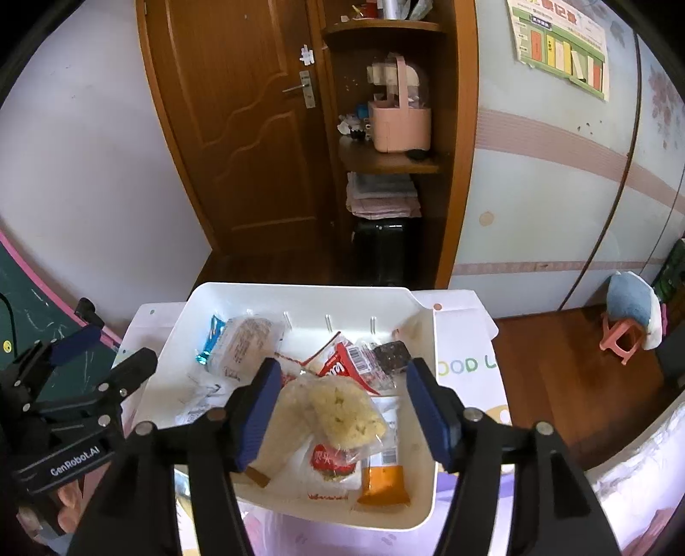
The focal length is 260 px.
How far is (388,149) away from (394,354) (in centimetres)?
65.8

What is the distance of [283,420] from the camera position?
25.7 centimetres

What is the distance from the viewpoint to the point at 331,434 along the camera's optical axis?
22.5 centimetres

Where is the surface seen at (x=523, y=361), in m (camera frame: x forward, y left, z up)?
(0.950, -0.810, -0.298)

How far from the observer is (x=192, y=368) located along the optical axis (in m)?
0.314

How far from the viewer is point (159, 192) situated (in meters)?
1.022

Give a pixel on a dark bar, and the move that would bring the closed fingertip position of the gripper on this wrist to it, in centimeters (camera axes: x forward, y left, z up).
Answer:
(392,357), offset (17.7, -5.8, -3.9)

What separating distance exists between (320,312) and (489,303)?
3.101ft

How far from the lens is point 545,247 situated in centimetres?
76.8

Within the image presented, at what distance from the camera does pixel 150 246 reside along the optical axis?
39.58 inches

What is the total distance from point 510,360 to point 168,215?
71.78 inches

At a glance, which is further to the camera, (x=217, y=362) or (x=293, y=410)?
(x=217, y=362)

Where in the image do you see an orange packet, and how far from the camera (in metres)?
(382, 478), 0.217 metres

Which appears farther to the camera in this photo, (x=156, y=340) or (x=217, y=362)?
(x=156, y=340)

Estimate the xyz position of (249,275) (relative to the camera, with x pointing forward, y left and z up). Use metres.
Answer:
(1.465, 0.547, 0.113)

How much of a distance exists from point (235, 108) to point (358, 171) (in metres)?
0.822

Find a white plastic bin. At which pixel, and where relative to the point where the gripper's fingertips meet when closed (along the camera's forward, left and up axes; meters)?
(412, 456), offset (0.088, -0.068, -0.124)

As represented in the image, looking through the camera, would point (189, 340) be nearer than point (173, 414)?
No

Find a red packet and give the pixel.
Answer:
(342, 365)

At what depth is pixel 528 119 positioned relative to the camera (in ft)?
1.453

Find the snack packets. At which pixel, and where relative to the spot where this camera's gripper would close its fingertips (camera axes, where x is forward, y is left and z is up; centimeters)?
[346, 410], offset (10.8, -0.3, -7.6)

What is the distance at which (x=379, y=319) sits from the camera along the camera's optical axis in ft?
1.100
